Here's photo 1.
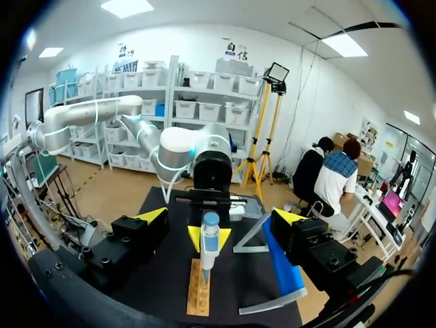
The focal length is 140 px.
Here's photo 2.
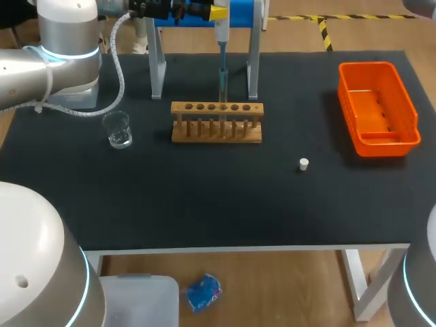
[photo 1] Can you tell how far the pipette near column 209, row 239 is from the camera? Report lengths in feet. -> 0.5 ft
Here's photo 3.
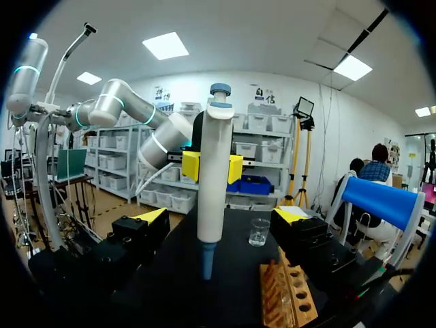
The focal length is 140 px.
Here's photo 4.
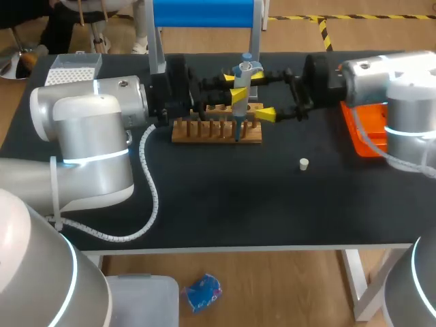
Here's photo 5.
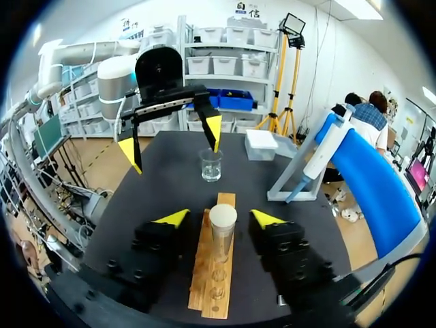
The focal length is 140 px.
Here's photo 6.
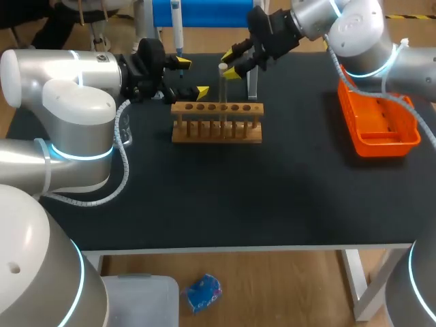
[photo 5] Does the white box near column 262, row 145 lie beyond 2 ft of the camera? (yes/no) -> no
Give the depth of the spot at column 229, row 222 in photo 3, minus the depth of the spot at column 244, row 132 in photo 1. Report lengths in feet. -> -6.0 ft
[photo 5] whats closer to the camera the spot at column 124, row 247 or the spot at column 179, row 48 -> the spot at column 124, row 247
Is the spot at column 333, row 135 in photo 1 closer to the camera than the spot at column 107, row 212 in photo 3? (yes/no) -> no
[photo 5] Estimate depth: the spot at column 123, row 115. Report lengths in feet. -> 0.5 ft
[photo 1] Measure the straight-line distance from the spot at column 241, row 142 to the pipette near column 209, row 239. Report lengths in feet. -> 7.8 ft
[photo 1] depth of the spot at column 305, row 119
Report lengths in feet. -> 7.6 ft
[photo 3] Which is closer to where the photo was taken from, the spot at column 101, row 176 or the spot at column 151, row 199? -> the spot at column 151, row 199
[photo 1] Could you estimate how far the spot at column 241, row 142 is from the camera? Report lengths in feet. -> 8.1 ft
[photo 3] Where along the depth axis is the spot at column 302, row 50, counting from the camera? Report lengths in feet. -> 4.5 ft
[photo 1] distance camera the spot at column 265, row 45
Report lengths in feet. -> 5.8 ft
